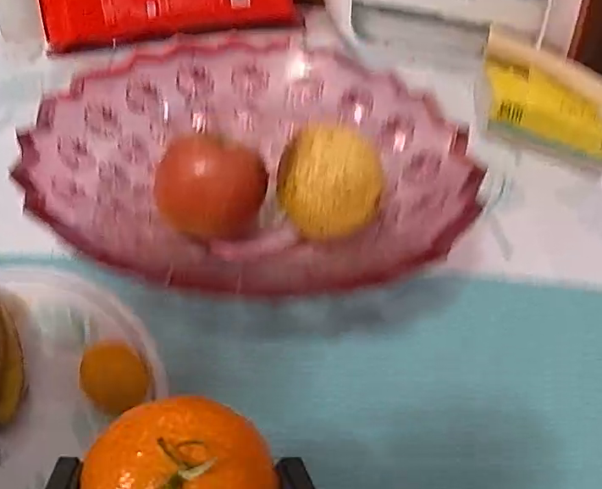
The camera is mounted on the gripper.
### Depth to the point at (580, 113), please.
17.3 inches

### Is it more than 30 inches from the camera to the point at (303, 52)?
No

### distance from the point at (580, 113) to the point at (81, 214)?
17.5 inches

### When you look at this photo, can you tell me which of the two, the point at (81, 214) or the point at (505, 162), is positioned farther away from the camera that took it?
The point at (505, 162)

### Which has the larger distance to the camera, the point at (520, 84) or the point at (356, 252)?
The point at (520, 84)

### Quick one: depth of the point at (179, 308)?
11.1 inches

